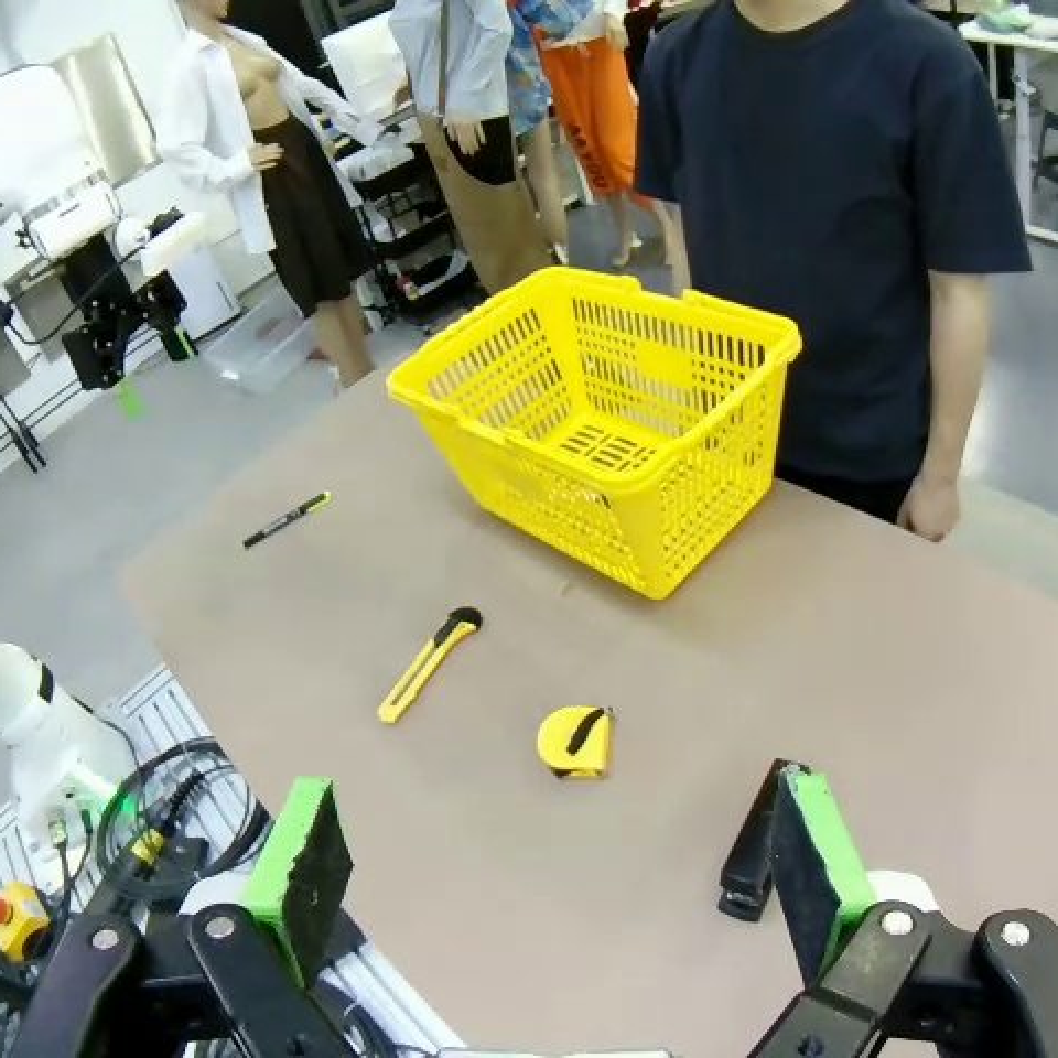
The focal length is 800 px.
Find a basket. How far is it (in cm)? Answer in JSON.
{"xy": [607, 413], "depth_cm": 95.0}
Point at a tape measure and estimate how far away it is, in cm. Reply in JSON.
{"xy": [574, 739], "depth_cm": 64.1}
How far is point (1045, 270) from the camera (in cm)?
252.3
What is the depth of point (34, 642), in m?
2.50
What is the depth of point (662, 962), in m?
0.51
